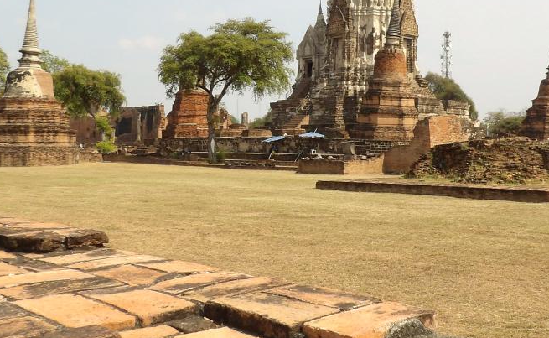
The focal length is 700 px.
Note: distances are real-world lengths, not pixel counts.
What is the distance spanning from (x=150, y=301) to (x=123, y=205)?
5785 mm

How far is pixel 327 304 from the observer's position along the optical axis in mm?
2564

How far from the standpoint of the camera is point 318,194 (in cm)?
1102

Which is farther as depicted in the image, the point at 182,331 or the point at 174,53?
the point at 174,53

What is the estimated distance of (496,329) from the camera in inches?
114

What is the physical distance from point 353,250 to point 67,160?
20.5 meters

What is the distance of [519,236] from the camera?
579 centimetres

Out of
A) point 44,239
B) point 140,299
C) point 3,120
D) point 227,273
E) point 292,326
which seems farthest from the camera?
point 3,120

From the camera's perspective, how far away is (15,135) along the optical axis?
77.7ft

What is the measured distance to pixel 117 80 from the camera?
4792 cm

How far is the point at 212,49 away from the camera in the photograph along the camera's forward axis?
105 feet

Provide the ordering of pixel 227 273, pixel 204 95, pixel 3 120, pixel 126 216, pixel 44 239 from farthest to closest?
pixel 204 95 > pixel 3 120 > pixel 126 216 > pixel 44 239 > pixel 227 273

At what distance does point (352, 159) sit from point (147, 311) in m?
17.5

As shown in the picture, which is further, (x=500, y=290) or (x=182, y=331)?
(x=500, y=290)

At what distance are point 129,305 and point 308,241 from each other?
2.84 metres

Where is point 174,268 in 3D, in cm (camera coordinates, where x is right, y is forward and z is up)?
(-47, 342, -47)

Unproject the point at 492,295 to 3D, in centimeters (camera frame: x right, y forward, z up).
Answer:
(110, 352, -64)

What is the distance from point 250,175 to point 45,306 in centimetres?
1469

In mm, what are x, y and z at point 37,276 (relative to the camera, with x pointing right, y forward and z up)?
(-1065, 3312, -480)

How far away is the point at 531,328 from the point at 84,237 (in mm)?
2589

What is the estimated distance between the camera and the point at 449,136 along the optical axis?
18.7m

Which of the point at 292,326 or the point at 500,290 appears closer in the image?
the point at 292,326

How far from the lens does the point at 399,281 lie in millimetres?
3888
